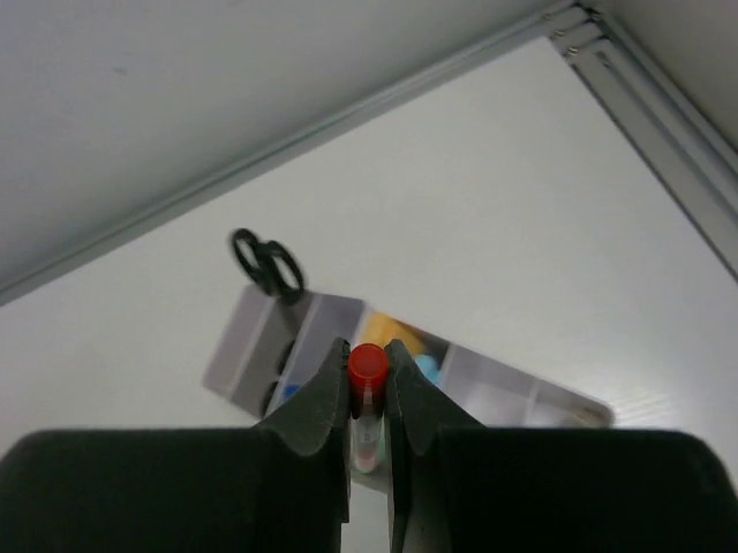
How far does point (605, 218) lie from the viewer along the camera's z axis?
14.98 inches

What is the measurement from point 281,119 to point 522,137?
0.938 feet

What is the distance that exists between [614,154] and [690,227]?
9.0 centimetres

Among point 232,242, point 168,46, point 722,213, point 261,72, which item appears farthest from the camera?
point 261,72

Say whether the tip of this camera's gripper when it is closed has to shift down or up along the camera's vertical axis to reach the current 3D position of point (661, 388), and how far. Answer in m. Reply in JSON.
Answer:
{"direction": "down", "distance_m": 0.055}

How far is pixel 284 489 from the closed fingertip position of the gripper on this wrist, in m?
0.10

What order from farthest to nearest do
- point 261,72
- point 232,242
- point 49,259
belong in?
point 49,259 → point 261,72 → point 232,242

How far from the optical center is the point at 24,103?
1.473ft

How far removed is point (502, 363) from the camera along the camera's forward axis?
273 millimetres

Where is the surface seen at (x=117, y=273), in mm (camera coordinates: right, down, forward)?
(-307, -7, 537)

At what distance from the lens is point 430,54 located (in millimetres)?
531

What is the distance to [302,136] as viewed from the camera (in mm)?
540

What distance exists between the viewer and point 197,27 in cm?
43.4

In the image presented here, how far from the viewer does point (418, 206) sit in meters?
0.44

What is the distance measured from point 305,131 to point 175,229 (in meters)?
0.19

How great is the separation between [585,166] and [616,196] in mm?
40

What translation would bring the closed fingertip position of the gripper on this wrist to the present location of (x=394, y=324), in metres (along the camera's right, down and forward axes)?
(0.013, 0.002, 0.111)

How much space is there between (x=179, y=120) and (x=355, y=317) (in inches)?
14.44

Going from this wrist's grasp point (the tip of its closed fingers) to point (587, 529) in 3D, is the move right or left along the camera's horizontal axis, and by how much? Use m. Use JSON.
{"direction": "right", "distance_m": 0.016}

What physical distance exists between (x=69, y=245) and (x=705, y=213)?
0.73 meters

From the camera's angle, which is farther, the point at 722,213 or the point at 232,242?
the point at 722,213

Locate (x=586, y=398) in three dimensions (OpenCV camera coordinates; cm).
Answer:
(12.7, 7.1, 27.0)

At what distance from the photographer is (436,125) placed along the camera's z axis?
0.47 m

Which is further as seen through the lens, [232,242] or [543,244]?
[543,244]

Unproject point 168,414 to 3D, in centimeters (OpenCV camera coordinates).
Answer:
(-20.2, 13.2, 44.1)

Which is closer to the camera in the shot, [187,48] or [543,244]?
[543,244]

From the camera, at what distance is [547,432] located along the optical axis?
1.35 inches
